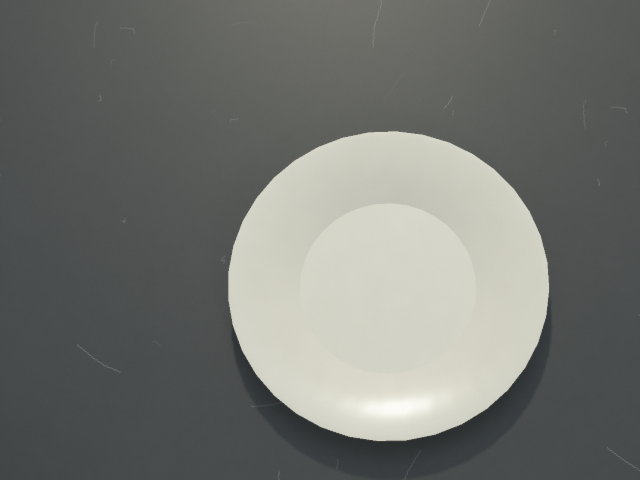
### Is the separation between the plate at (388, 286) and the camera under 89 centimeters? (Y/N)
Y

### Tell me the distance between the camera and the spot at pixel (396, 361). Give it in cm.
58.8

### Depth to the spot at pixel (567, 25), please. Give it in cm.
63.7

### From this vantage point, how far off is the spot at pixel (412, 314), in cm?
59.4

